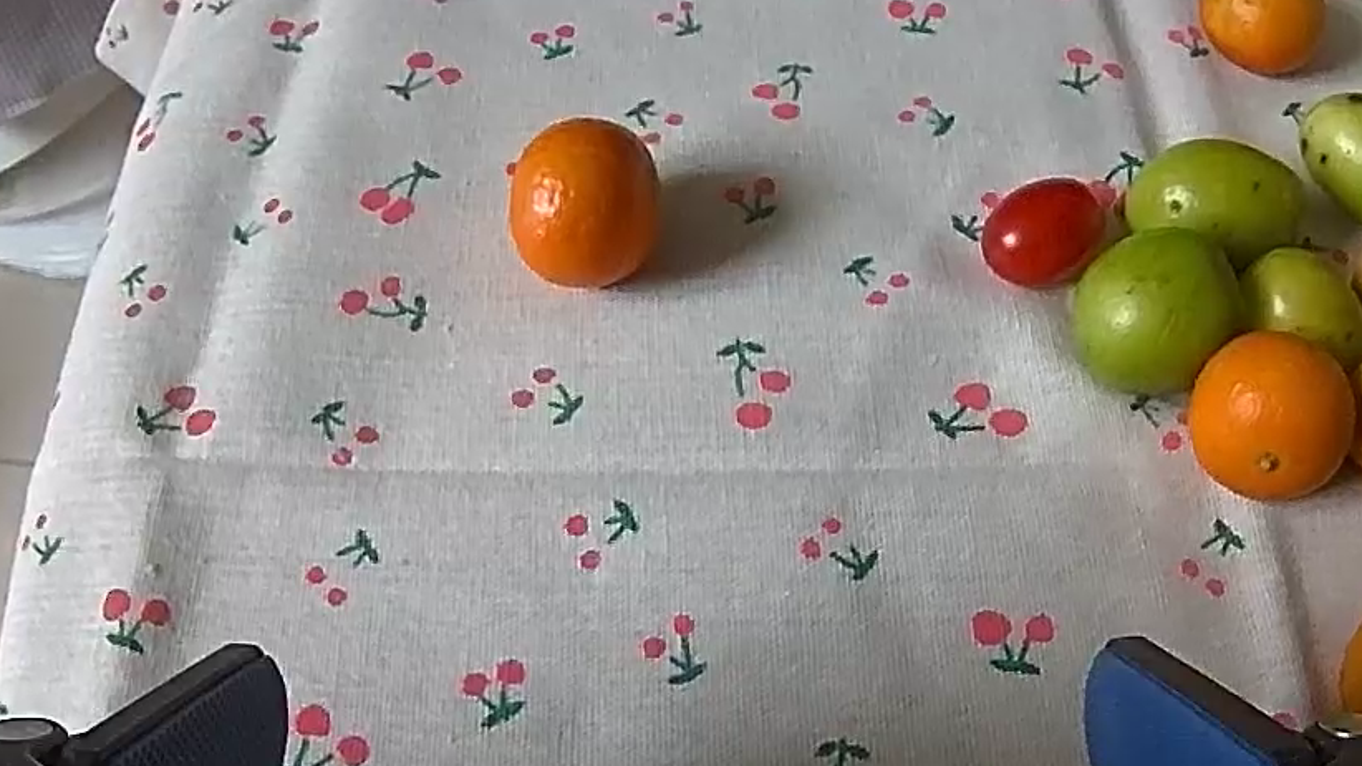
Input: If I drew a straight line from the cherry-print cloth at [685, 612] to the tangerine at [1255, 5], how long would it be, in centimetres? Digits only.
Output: 18.8
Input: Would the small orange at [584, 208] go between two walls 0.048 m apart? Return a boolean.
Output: true
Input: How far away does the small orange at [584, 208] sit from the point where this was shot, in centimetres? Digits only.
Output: 22.4
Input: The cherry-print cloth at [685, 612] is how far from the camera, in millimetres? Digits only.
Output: 203
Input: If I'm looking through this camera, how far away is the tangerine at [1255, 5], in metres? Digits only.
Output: 0.256
